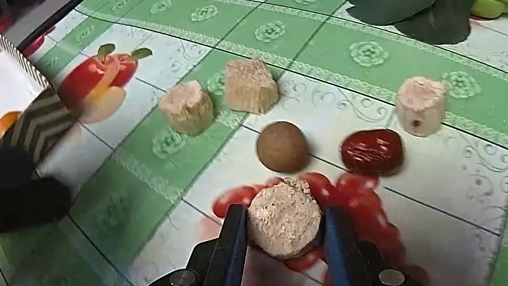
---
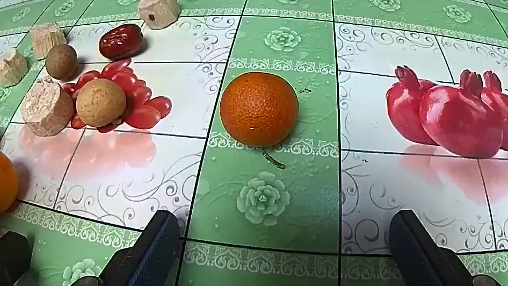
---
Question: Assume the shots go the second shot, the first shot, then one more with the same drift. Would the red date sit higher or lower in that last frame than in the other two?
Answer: lower

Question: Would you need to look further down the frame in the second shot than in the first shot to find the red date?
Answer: no

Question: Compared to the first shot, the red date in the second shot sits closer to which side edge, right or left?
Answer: left

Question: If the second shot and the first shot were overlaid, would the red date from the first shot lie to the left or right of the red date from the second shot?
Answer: right

